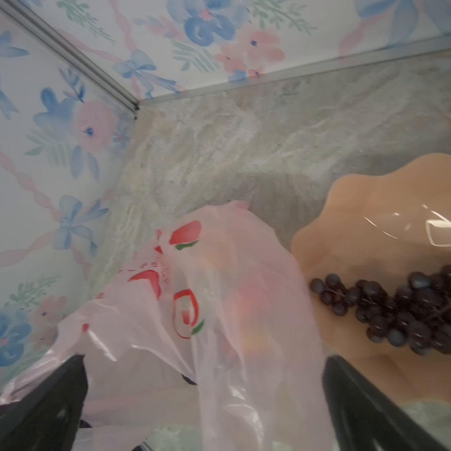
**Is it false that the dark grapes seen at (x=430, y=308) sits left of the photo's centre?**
yes

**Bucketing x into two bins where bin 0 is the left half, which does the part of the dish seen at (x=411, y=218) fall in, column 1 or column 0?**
column 1

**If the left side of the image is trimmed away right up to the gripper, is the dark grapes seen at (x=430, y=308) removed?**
no

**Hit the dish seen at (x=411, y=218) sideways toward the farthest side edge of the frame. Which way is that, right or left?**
left

